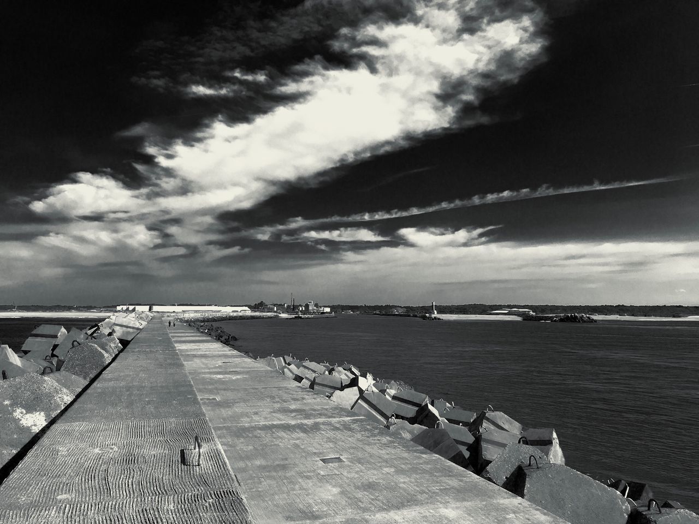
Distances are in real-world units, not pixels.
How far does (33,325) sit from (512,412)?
59.0 meters

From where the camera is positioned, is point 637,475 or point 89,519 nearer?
point 89,519

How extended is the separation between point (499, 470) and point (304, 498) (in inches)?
98.8

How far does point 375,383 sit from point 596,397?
9.02 m

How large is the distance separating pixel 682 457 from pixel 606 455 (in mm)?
1577

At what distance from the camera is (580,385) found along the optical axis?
19047 millimetres

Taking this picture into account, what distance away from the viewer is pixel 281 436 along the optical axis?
12.0 feet

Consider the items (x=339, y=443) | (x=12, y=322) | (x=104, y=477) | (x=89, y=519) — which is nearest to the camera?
(x=89, y=519)

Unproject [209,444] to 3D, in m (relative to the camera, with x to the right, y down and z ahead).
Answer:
(-0.88, 1.15, 2.92)

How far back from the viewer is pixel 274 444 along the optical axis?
11.3 ft

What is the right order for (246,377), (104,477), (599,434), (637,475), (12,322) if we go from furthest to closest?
(12,322)
(599,434)
(637,475)
(246,377)
(104,477)

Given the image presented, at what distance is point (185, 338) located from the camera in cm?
1648

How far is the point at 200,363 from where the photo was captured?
28.9 ft

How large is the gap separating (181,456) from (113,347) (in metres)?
9.68

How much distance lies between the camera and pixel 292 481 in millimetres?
2676

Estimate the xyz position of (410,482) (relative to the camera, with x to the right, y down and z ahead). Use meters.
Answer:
(0.35, 1.27, 2.66)

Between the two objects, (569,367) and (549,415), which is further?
(569,367)

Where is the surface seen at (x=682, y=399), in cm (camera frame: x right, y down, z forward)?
(1169, 483, 1625)

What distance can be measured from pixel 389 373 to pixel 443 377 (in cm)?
254

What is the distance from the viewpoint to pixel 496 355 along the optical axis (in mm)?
30938

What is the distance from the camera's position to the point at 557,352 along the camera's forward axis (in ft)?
119

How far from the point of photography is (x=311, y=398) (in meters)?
5.25

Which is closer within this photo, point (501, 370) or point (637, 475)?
point (637, 475)
